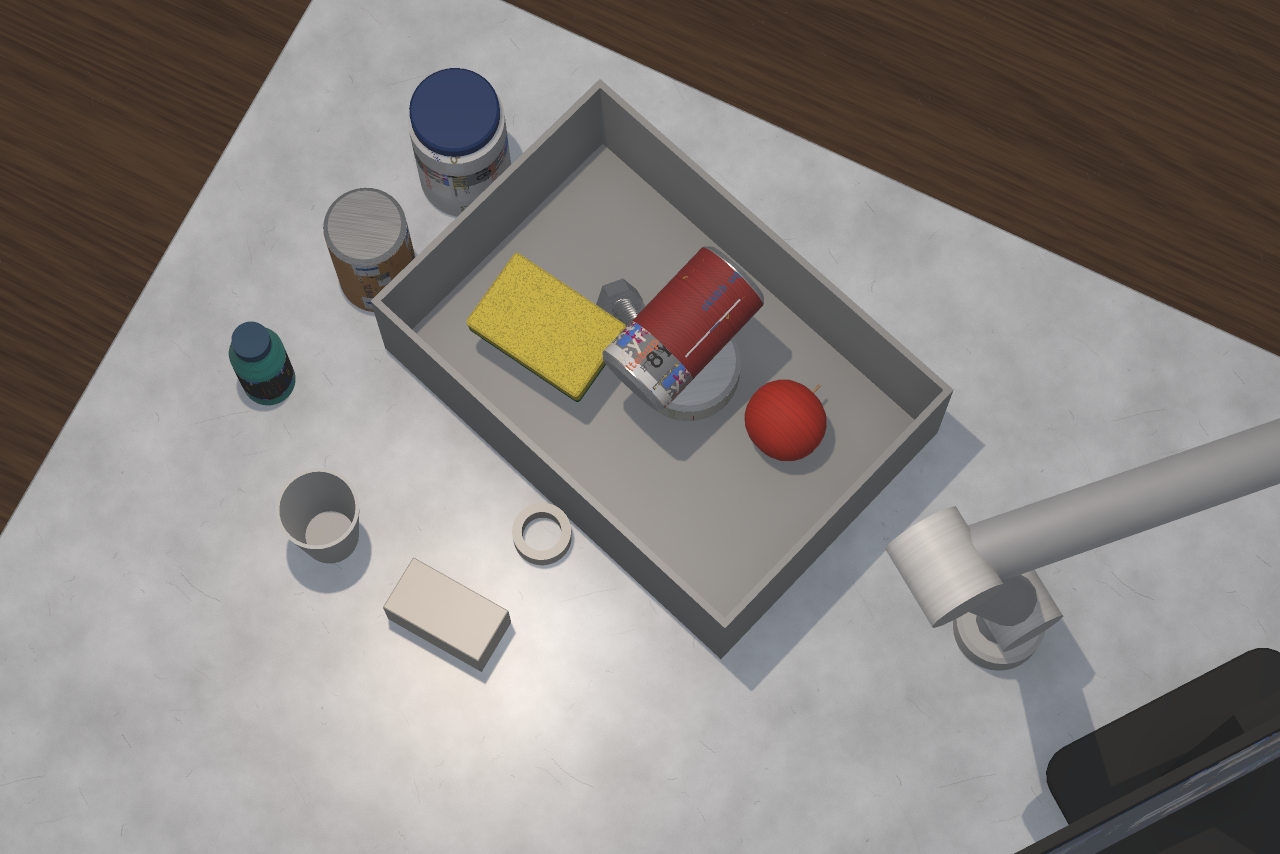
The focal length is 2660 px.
**how far is the sponge near (545, 326) from the bottle near (261, 363) in real life
Report lengths in m.**
0.23

**Camera-to-sponge near (545, 326) range? Report lengths in m.**
2.13

**Along the viewing direction, how far away is the bottle near (261, 363)? Report lengths in m.**
2.10

**Where along the depth axis is the spot at (738, 548), counting from the camera? Report lengths in m.**
2.15

**How far away does the can near (367, 243) sit from the point where this was shot? Report lengths in m.**
2.09

**I'd like the distance from the camera to the spot at (122, 679). Report lengths in m.**
2.12

**How far is the spot at (1273, 673) to the spot at (373, 237)? Report lengths in m.**
0.79

**Estimate the distance between the camera and the spot at (718, 555). Report lengths in m.**
2.14

